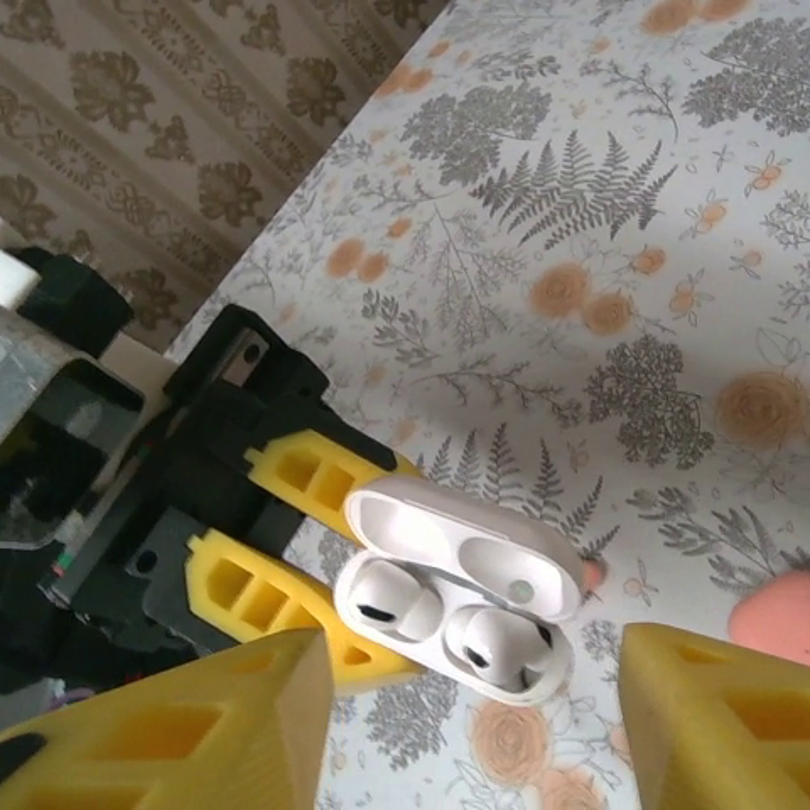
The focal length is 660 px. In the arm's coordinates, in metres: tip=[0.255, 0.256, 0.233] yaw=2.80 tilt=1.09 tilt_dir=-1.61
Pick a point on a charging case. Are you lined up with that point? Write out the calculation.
Charging case: pixel (471, 549)
Where the gripper would land if it went straight down: (756, 759)
Error right in the image ≈ -0.022 m
Error up in the image ≈ 0.032 m
Image right, in the arm's axes = (cos(yaw), sin(yaw)) = (cos(2.80), sin(2.80)) = (-0.942, 0.335)
Image up, in the arm's axes = (-sin(yaw), cos(yaw)) = (-0.335, -0.942)
Move = error right × image right + error up × image up = -0.022 × (-0.942, 0.335) + 0.032 × (-0.335, -0.942) = (0.010, -0.038) m
Goal = tip + move = (0.255, 0.256) + (0.010, -0.038) = (0.265, 0.218) m
Length of the move = √(0.010² + (-0.038)²) = 0.039 m
Lined up (within 0.02 m)? 0.039 ≥ 0.02, so no
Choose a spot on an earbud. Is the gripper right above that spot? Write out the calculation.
Earbud: pixel (388, 598)
Where the gripper would land if it went straight down: (756, 759)
Error right in the image ≈ -0.043 m
Error up in the image ≈ 0.024 m
Image right, in the arm's axes = (cos(yaw), sin(yaw)) = (cos(2.80), sin(2.80)) = (-0.942, 0.335)
Image up, in the arm's axes = (-sin(yaw), cos(yaw)) = (-0.335, -0.942)
Move = error right × image right + error up × image up = -0.043 × (-0.942, 0.335) + 0.024 × (-0.335, -0.942) = (0.032, -0.037) m
Goal = tip + move = (0.255, 0.256) + (0.032, -0.037) = (0.287, 0.219) m
Length of the move = √(0.032² + (-0.037)²) = 0.049 m
Lined up (within 0.02 m)? 0.049 ≥ 0.02, so no
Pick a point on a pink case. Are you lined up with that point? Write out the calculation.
Pink case: pixel (793, 620)
Where the gripper would land if it went straight down: (756, 759)
Error right in the image ≈ 0.028 m
Error up in the image ≈ 0.044 m
Image right, in the arm's axes = (cos(yaw), sin(yaw)) = (cos(2.80), sin(2.80)) = (-0.942, 0.335)
Image up, in the arm's axes = (-sin(yaw), cos(yaw)) = (-0.335, -0.942)
Move = error right × image right + error up × image up = 0.028 × (-0.942, 0.335) + 0.044 × (-0.335, -0.942) = (-0.041, -0.032) m
Goal = tip + move = (0.255, 0.256) + (-0.041, -0.032) = (0.214, 0.224) m
Length of the move = √((-0.041)² + (-0.032)²) = 0.052 m
Lined up (within 0.02 m)? 0.052 ≥ 0.02, so no
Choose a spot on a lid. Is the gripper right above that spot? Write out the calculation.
Lid: pixel (407, 518)
Where the gripper would land if it went straight down: (756, 759)
Error right in the image ≈ -0.035 m
Error up in the image ≈ 0.039 m
Image right, in the arm's axes = (cos(yaw), sin(yaw)) = (cos(2.80), sin(2.80)) = (-0.942, 0.335)
Image up, in the arm's axes = (-sin(yaw), cos(yaw)) = (-0.335, -0.942)
Move = error right × image right + error up × image up = -0.035 × (-0.942, 0.335) + 0.039 × (-0.335, -0.942) = (0.020, -0.048) m
Goal = tip + move = (0.255, 0.256) + (0.020, -0.048) = (0.275, 0.208) m
Length of the move = √(0.020² + (-0.048)²) = 0.052 m
Lined up (within 0.02 m)? 0.052 ≥ 0.02, so no
